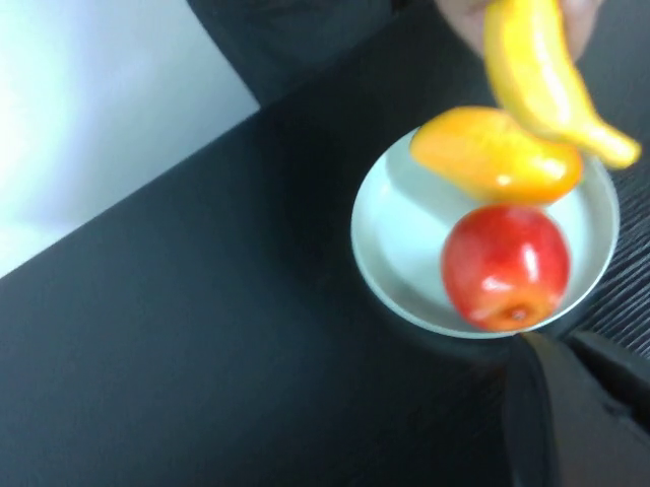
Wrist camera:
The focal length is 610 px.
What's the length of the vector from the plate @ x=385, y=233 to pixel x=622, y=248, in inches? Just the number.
6.8

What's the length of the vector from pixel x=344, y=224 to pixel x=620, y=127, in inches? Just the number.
9.3

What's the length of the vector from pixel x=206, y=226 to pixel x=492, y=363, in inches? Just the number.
10.8

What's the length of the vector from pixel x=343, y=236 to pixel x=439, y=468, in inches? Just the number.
7.8

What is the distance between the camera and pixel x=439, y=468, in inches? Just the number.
16.1

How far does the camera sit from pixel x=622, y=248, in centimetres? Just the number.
45.4

